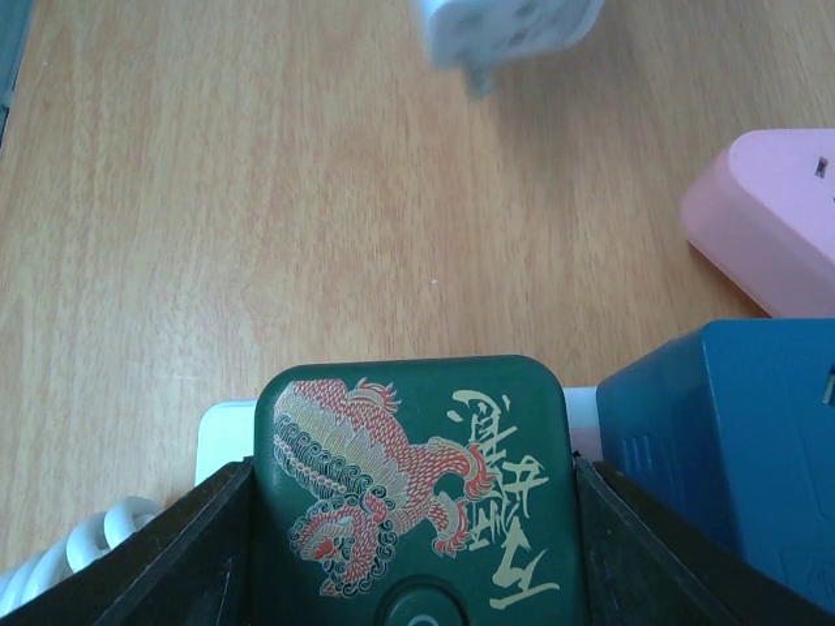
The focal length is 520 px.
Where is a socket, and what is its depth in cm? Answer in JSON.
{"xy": [758, 214], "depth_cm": 14.0}
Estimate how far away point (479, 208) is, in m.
0.200
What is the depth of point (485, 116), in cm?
21.2
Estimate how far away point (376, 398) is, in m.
0.089
